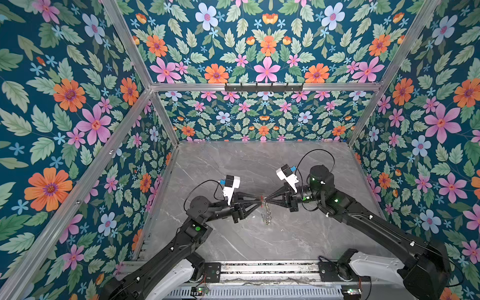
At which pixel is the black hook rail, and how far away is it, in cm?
(287, 88), 93.8 cm
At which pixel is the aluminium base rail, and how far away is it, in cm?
(250, 272), 76.8 cm
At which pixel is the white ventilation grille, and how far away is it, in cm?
(175, 293), 71.5 cm
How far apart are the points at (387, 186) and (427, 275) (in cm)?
64.6
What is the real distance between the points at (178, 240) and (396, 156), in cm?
100.4
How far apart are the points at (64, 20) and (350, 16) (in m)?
0.983
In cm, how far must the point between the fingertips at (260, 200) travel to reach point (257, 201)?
2.3
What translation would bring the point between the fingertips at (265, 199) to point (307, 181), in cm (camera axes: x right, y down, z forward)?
13.7, -6.7, -2.4
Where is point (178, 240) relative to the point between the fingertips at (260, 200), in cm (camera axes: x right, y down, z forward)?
-24.3, 9.7, -9.1
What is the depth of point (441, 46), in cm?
66.6
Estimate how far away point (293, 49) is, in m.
0.825
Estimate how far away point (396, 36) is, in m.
0.787
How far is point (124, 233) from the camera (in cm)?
79.9
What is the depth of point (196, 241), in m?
0.562
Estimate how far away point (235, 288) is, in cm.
72.4
